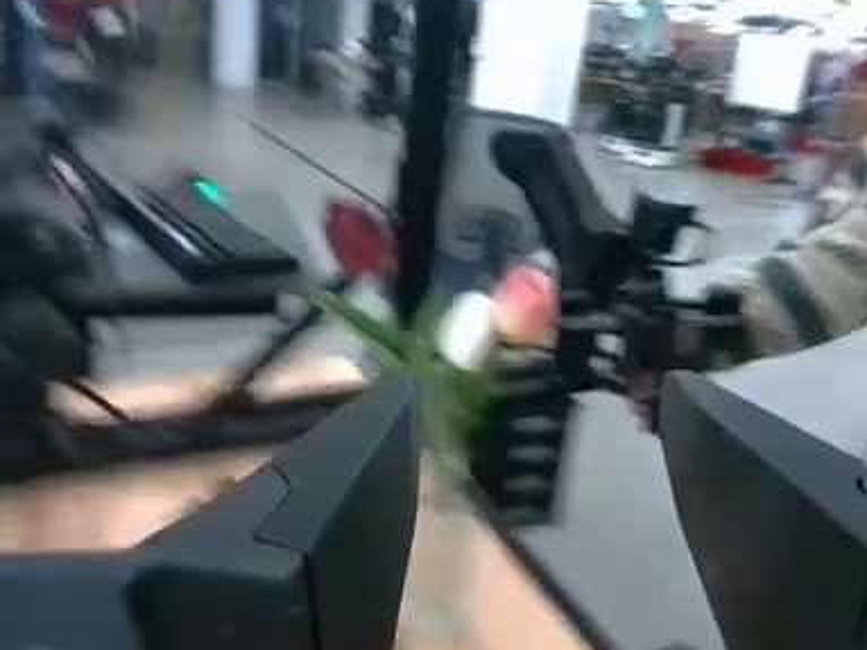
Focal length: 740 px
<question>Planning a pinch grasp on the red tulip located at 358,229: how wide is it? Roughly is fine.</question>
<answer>38 mm</answer>
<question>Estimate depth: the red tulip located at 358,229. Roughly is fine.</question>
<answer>404 mm</answer>
